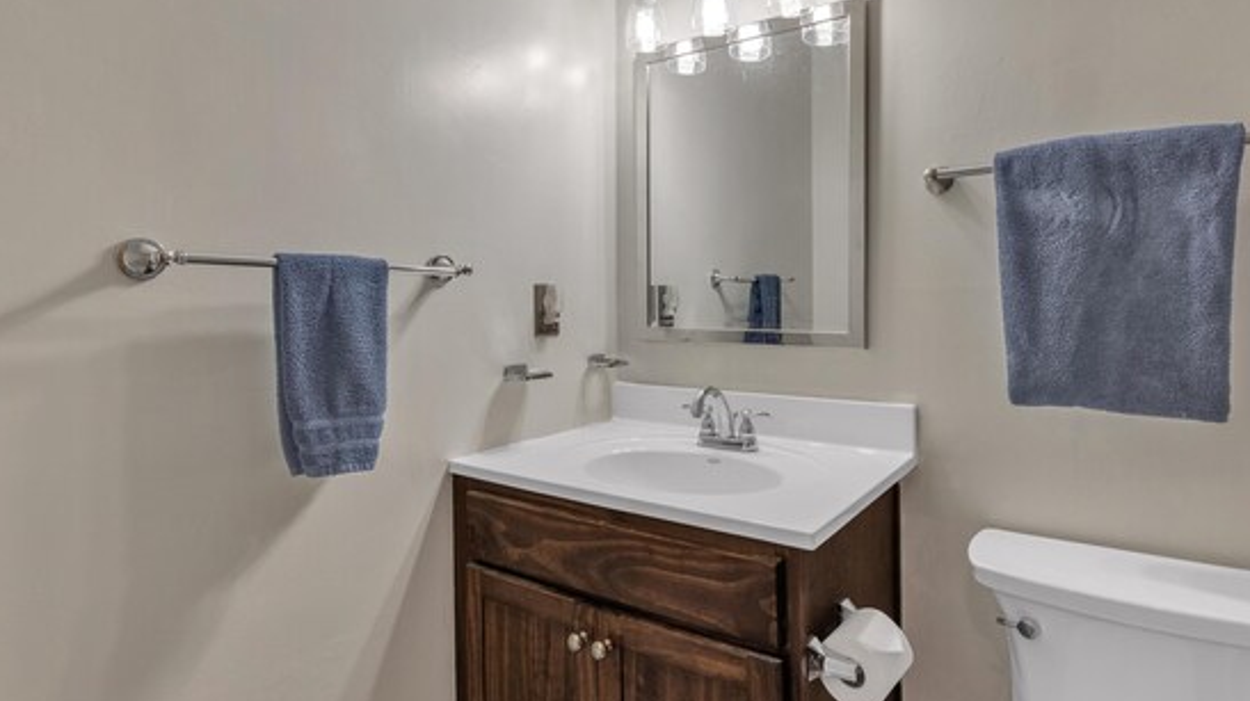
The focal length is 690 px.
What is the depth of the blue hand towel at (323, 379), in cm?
114.1
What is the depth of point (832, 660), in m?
1.039
